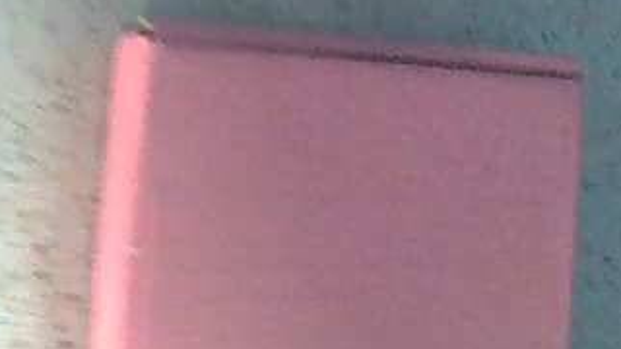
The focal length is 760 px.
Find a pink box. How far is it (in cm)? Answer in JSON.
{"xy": [336, 243], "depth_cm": 19.5}
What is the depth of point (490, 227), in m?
0.209
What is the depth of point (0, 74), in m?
0.198
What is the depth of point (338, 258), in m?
0.195
